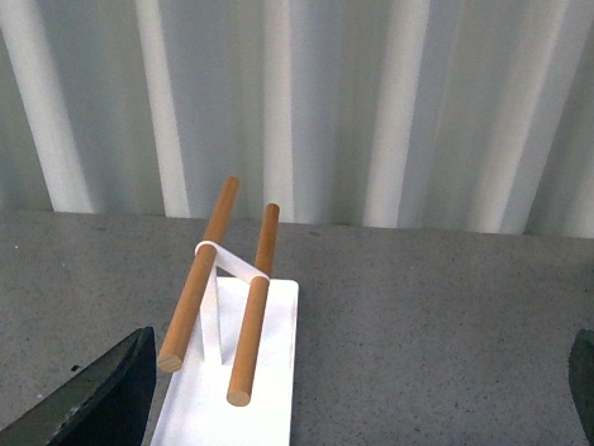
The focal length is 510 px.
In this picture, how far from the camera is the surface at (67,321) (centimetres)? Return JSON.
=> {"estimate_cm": 51.7}
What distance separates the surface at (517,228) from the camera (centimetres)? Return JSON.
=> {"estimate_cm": 70.6}
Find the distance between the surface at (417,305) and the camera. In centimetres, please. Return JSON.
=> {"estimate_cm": 55.7}
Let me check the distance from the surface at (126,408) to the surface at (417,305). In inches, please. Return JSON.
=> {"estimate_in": 19.8}
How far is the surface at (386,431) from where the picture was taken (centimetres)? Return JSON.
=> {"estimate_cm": 40.8}
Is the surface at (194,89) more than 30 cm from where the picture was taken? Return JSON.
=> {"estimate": true}
